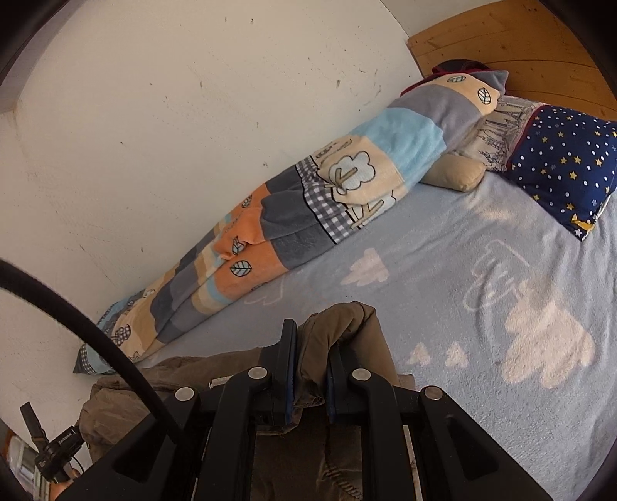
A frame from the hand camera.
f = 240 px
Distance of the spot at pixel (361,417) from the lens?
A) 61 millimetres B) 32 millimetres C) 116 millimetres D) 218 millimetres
A
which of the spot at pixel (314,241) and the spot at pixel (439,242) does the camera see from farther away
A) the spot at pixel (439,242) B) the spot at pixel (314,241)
B
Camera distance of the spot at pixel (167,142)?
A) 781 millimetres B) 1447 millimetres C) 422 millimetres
A
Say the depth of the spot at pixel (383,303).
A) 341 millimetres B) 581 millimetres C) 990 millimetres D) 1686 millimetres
A
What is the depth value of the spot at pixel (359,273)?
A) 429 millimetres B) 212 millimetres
A
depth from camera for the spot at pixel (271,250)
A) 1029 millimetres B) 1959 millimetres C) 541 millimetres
C
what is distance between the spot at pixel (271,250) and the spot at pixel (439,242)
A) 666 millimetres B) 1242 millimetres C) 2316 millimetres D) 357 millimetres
D
